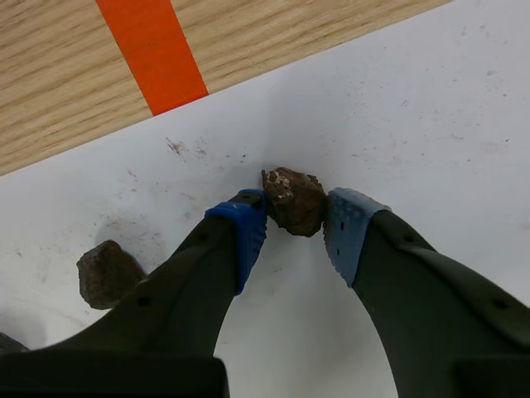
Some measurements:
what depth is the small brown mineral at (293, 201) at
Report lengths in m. 0.126 m
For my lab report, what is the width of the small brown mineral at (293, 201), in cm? 2.4 cm
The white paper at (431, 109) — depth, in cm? 10.7 cm
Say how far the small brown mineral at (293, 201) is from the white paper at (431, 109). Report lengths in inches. 2.2 in
